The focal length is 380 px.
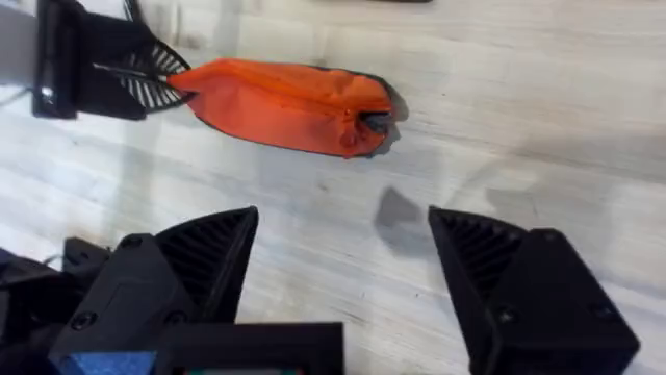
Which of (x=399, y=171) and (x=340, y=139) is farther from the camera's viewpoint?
(x=399, y=171)

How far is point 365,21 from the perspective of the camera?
1.246 ft

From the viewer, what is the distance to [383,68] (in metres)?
0.38

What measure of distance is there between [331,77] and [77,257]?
466mm

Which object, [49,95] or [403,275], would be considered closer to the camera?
[49,95]

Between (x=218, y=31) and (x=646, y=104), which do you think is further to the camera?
(x=218, y=31)

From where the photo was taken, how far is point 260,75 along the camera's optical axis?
1.040ft

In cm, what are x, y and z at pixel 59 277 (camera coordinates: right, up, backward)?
(-30.7, -10.5, -42.0)

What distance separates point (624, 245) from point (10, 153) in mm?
810

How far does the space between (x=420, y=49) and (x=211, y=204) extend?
11.64 inches

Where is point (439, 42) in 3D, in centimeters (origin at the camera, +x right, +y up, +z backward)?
(9.5, 13.1, -35.5)

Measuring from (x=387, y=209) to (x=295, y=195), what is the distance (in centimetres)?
10.5

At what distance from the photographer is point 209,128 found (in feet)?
1.50

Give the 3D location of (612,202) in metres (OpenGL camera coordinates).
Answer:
(0.226, -0.017, -0.313)

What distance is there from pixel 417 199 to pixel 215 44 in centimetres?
29.4

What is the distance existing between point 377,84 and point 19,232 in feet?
2.06

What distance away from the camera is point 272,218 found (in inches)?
17.02

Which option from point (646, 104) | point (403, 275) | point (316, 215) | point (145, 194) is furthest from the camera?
point (145, 194)

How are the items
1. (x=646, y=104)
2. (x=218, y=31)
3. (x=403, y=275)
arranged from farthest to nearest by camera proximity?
(x=218, y=31), (x=403, y=275), (x=646, y=104)

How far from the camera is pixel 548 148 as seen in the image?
0.33m

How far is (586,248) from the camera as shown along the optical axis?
0.32 metres

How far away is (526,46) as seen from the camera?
0.33m

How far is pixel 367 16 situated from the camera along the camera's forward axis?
37.9 cm
